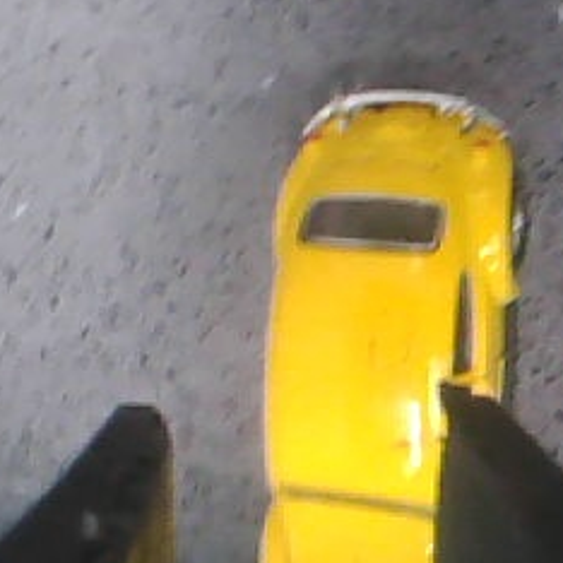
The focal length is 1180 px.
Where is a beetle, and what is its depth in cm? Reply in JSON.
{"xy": [376, 376], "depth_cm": 20.3}
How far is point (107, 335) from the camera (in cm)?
26.1
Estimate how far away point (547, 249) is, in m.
0.227
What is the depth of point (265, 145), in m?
0.245
